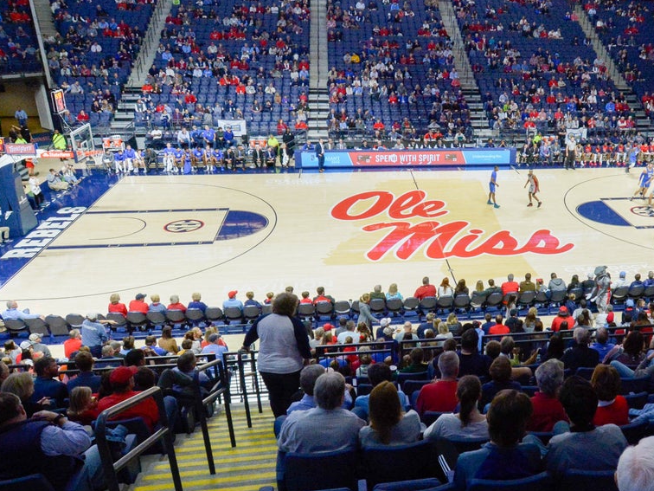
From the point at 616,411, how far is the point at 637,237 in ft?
51.8

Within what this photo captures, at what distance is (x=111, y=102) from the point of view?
32814 mm

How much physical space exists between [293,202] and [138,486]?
17.6 meters

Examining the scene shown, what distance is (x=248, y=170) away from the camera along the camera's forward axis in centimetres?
2791

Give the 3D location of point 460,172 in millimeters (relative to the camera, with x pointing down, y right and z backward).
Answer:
(-3073, 5672, -26842)

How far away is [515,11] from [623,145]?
15413 mm

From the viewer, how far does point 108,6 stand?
3814cm

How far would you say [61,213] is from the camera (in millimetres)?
22731

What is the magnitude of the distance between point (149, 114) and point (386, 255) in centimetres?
1828

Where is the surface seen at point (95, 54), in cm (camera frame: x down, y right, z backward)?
(-961, -1133, -3556)

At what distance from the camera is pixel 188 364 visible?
20.7 feet

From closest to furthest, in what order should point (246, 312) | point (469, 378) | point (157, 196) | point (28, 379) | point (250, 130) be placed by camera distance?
point (469, 378)
point (28, 379)
point (246, 312)
point (157, 196)
point (250, 130)

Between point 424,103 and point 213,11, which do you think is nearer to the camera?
point 424,103

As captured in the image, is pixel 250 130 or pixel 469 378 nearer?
pixel 469 378

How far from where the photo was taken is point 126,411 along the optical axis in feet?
19.2

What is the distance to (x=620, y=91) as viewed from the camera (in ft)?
112

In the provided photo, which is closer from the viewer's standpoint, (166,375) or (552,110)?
(166,375)

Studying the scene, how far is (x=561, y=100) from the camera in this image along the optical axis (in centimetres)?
3242

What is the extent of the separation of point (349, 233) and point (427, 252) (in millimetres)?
2770

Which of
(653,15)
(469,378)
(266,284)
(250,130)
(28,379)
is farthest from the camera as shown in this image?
(653,15)

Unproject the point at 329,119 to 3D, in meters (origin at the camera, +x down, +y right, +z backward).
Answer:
(-6.02, 0.24, -31.64)

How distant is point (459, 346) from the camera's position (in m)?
8.53

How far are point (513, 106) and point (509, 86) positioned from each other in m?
2.47
